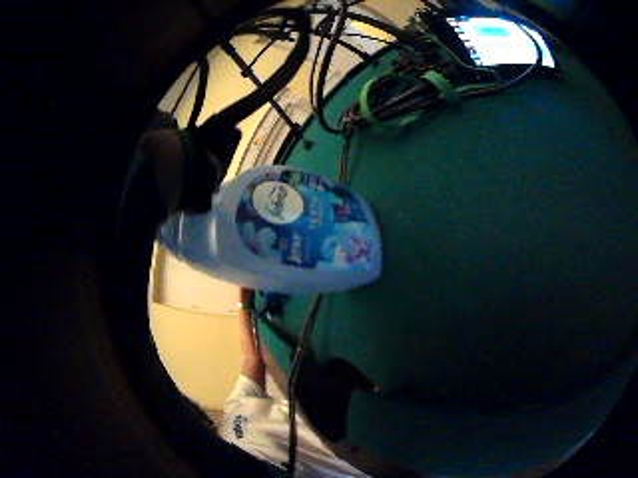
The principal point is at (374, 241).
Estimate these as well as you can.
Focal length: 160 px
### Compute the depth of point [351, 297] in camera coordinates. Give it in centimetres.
15 centimetres

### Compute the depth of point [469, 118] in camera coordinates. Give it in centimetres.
10 centimetres

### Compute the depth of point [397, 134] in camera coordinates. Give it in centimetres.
15 centimetres

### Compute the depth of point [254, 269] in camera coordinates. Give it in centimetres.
6 centimetres

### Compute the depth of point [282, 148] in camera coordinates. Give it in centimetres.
170 centimetres

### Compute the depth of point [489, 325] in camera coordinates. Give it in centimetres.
7 centimetres

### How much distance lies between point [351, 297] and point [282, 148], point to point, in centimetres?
234 centimetres

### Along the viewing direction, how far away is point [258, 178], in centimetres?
7 centimetres

